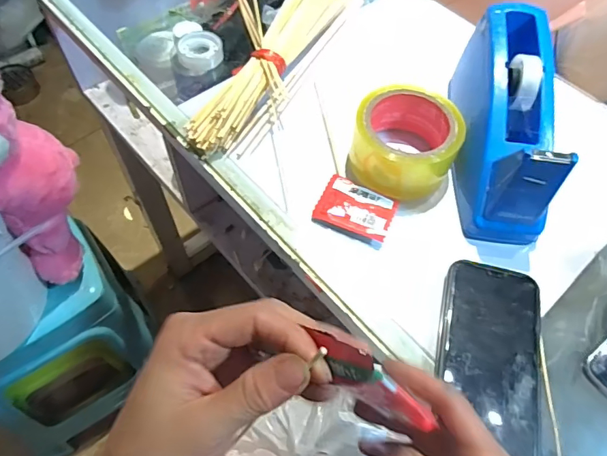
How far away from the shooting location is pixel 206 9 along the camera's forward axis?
0.750 meters

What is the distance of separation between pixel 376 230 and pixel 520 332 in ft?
0.472

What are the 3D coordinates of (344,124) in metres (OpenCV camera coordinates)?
(0.044, -0.112, 0.501)

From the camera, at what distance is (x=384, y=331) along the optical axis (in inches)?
14.94

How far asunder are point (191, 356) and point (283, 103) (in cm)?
35.4

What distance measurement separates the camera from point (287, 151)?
477mm

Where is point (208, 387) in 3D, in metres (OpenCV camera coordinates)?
(-0.043, 0.072, 0.210)

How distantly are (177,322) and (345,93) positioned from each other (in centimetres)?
38.6

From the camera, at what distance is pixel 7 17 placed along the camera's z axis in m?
1.482

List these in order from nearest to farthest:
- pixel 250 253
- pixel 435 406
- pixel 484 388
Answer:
pixel 435 406 → pixel 484 388 → pixel 250 253

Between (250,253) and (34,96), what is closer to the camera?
(250,253)

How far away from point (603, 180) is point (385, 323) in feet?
1.034

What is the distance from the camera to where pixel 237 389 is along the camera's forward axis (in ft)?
0.658

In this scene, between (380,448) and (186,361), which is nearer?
(186,361)

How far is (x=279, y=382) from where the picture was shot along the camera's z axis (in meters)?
0.196

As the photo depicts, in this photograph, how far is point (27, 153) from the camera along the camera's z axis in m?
0.559

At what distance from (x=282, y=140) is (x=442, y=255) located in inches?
7.86

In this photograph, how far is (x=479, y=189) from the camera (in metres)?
0.410

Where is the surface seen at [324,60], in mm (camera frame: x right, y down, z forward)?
(25, -197, 545)

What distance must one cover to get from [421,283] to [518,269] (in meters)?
0.090

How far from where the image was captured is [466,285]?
1.269 feet

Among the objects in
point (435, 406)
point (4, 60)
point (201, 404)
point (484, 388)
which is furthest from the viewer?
point (4, 60)

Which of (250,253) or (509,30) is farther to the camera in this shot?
(250,253)
